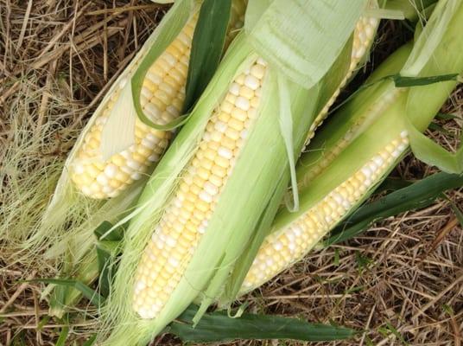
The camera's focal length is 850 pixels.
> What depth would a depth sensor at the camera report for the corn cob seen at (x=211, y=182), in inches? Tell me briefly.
16.9 in or so.
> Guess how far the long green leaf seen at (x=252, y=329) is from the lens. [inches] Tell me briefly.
Its depth is about 19.5 in.
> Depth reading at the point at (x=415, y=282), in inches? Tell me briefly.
I'd estimate 21.8 in.
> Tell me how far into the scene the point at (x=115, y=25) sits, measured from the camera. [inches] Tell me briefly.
I'd estimate 19.4 in.
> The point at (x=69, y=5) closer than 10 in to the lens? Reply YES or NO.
NO
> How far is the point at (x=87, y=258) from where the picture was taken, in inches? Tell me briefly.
About 19.4 in from the camera.
